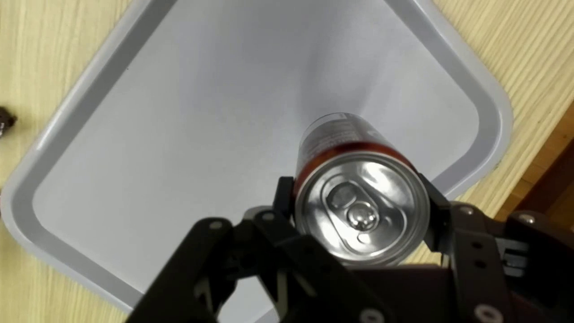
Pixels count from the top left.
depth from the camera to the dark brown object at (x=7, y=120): 0.285 m
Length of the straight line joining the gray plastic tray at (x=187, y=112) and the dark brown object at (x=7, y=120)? 0.157 m
